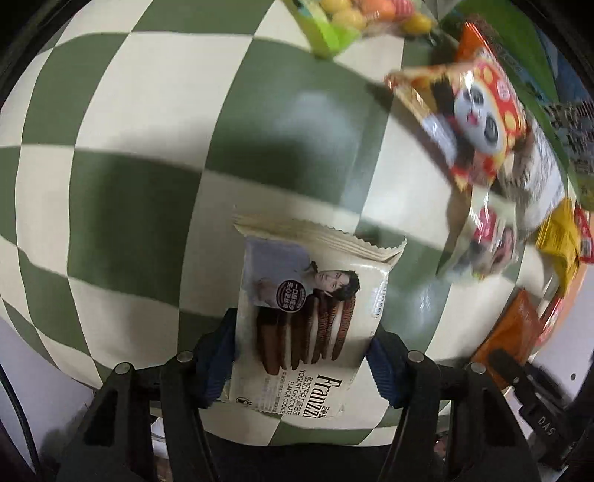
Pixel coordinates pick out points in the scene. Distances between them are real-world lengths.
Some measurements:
1. Report the point-to-point distance between point (376, 154) and point (444, 329).
Approximately 5.4 inches
2. From the camera, how far is point (134, 306)?
Approximately 4.1 inches
3. Is point (253, 157) more remote from the camera than point (444, 329)? Reply YES or NO.
NO
4. From this vantage point, how far off is point (380, 359)?
Approximately 3.0 inches
5. Say the depth of point (376, 154).
Approximately 4.3 inches
